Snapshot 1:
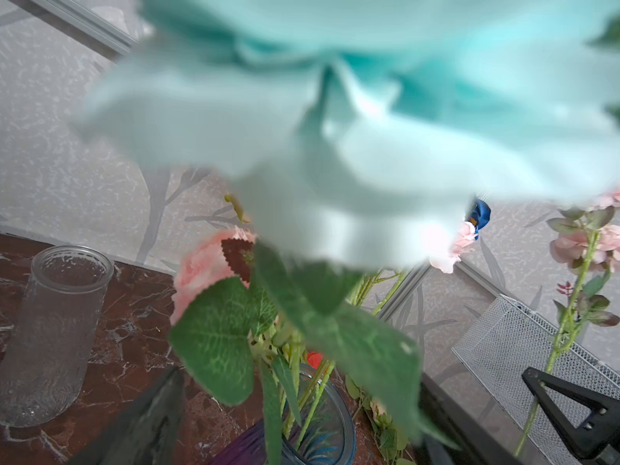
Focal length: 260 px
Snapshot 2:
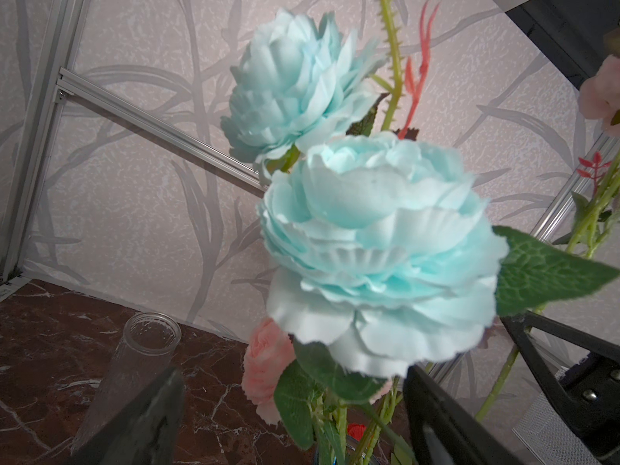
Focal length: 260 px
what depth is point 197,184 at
0.576 m.

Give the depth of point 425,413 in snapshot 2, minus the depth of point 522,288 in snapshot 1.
-0.637 m.

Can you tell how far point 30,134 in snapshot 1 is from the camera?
0.430 m.

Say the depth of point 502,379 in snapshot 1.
0.674 m.

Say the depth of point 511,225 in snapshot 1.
0.782 m.

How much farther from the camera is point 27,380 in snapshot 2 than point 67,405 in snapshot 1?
0.055 m.

